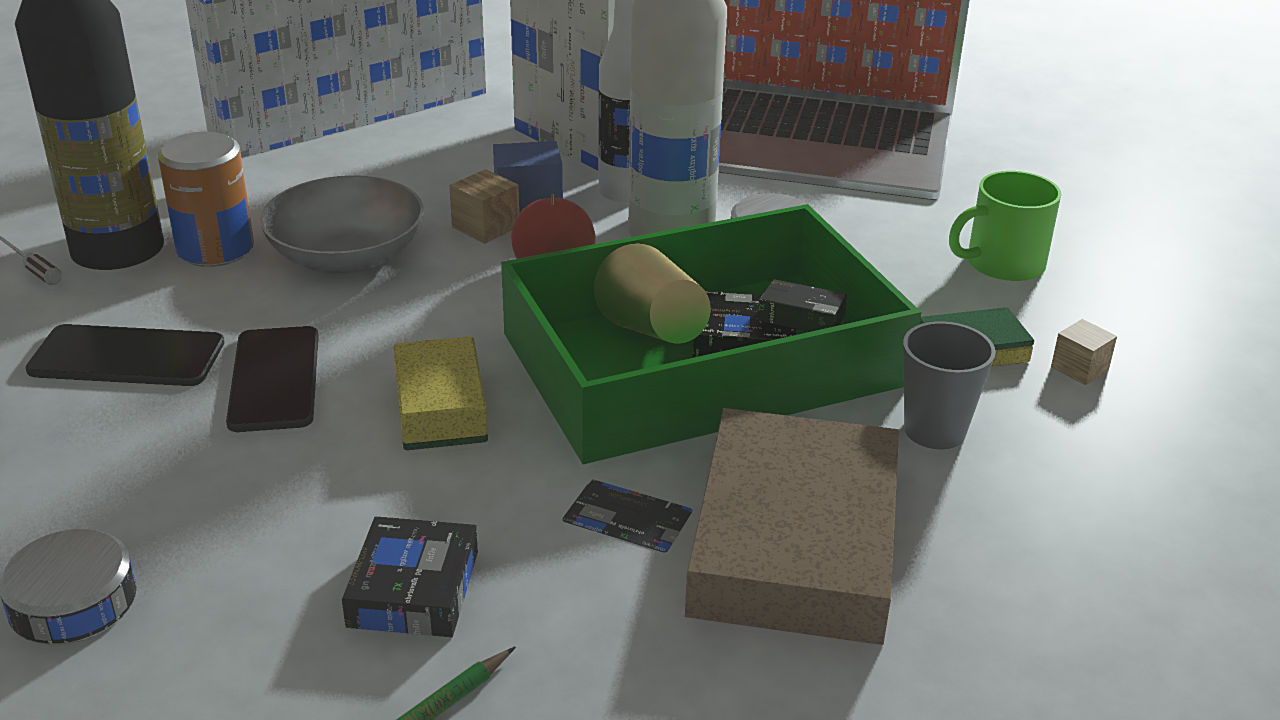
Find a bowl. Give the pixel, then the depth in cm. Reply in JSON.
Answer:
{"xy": [342, 222], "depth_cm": 142.6}

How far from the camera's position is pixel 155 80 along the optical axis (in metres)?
1.720

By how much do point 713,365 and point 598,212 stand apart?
0.390m

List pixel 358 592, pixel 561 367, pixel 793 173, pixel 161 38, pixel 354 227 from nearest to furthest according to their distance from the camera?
pixel 358 592
pixel 561 367
pixel 354 227
pixel 793 173
pixel 161 38

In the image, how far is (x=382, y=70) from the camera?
1607 mm

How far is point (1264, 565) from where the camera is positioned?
1.047 metres

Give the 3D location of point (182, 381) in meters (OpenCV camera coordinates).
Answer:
(-0.385, 0.018, 1.202)

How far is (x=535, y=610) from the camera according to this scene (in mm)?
996

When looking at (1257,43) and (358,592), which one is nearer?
(358,592)

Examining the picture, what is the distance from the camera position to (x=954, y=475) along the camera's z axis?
3.697 feet

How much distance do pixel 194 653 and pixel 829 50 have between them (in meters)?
1.033

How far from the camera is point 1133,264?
1403 millimetres

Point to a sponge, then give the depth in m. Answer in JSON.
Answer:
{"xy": [440, 393], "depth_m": 1.143}

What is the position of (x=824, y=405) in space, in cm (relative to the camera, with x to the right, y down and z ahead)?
(15.5, 3.8, 119.9)

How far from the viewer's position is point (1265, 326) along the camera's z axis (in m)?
1.315

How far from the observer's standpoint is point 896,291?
3.970 ft

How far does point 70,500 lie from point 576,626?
0.407m

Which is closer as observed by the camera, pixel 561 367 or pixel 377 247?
pixel 561 367

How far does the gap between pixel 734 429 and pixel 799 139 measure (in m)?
0.586
